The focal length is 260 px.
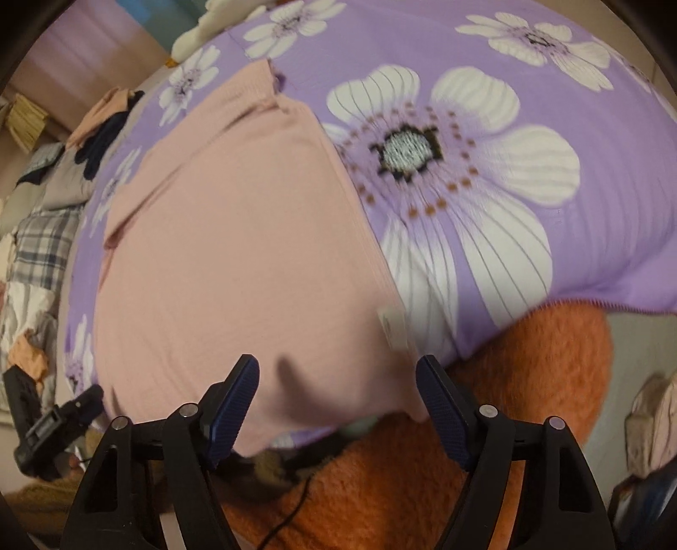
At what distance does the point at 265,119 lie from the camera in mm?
203

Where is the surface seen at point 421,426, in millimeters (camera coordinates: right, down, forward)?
(51, 82, 139)

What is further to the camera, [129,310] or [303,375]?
[129,310]

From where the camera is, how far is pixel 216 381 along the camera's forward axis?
14.5 centimetres

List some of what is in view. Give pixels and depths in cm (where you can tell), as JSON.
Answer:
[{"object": "orange fleece blanket", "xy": [423, 465], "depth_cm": 12.7}, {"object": "dark garment", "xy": [105, 140]}]

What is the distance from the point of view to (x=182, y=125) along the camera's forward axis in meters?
0.279

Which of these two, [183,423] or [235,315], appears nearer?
[183,423]

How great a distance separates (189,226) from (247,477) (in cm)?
31.3

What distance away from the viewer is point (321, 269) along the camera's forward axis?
0.138 meters

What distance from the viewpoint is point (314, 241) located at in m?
0.144

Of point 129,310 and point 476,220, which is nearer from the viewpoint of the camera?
point 476,220

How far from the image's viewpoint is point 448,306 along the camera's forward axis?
0.389 ft

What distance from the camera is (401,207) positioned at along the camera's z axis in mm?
133

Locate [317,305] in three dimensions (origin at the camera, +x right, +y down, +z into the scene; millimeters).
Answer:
(-10, 7, 134)

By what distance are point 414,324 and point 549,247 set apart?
88 millimetres

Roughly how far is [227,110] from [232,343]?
0.910ft

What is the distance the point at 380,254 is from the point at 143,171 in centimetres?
43.7

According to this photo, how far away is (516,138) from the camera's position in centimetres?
11.8
